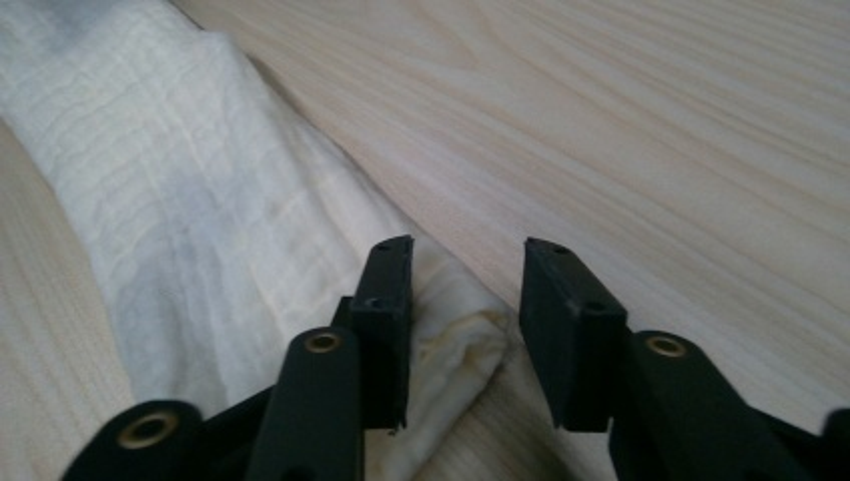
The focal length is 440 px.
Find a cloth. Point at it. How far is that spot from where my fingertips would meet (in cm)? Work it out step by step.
Where the fingertips would meet: at (458, 265), depth ≈ 11.2 cm
Cloth: at (229, 215), depth ≈ 10.7 cm
Forward = object depth - fingertip depth = 10.7 - 11.2 = -0.5 cm
Right of the fingertips ≈ -5.7 cm
Down from the fingertips ≈ -1.3 cm
Distance = √(forward² + right² + down²) = √((-0.5)² + (-5.7)² + (-1.3)²) = 5.9 cm
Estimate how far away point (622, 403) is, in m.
0.07
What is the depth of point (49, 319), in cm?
12.6
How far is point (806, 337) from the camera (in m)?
0.10
